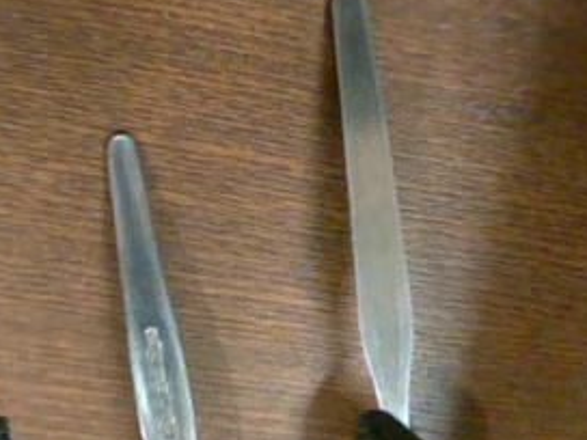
point (244, 417) distance from lens (inches) = 6.3
point (562, 154) distance from point (292, 374) (inches) = 2.9
camera-to-point (292, 374) distance (inches) = 6.3
viewer distance to point (562, 154) (inches) = 6.2
range point (467, 208) to point (50, 246) (inches) = 3.5
point (93, 367) observed depth (inches) = 6.0
distance point (244, 417) to point (525, 143) (inches) = 3.4
point (50, 246) observed depth (inches) = 5.6
